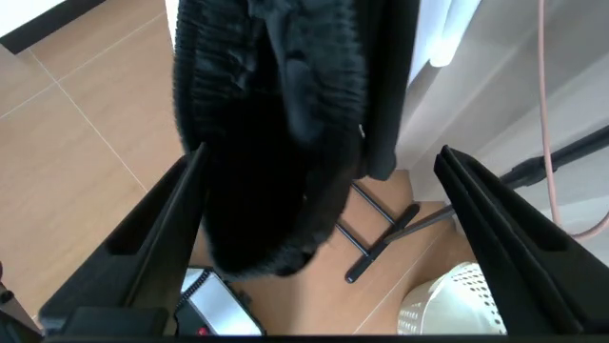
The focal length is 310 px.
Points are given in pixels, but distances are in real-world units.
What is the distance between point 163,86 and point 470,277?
145.7 centimetres

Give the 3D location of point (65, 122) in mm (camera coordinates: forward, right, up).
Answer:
(1341, -1043, 223)

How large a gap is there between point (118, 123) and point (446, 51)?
1331 millimetres

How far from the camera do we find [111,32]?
4.973ft

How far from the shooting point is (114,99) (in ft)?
4.564

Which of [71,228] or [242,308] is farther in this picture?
[71,228]

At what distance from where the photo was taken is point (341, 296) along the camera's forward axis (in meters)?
1.118

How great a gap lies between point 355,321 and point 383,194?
48.5 cm

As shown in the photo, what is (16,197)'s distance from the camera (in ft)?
4.000

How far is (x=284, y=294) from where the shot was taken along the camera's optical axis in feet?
3.657

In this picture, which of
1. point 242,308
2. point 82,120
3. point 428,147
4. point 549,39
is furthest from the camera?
point 82,120

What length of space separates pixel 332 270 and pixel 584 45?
3.057 ft

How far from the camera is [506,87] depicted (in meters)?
0.671

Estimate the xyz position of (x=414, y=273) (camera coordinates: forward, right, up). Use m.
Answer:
(1.156, 0.414, -0.375)

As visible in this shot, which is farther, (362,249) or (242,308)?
(362,249)

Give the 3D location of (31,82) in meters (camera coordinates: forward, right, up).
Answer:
(1.395, -1.238, 0.415)

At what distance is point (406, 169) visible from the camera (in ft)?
4.237

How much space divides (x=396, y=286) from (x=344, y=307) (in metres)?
0.205

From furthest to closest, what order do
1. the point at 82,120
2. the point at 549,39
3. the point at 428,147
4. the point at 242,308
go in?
the point at 82,120, the point at 428,147, the point at 242,308, the point at 549,39

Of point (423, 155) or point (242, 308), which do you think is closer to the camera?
point (242, 308)

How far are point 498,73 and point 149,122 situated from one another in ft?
4.261

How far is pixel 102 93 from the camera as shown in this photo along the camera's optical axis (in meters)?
1.397

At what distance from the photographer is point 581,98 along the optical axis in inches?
21.60
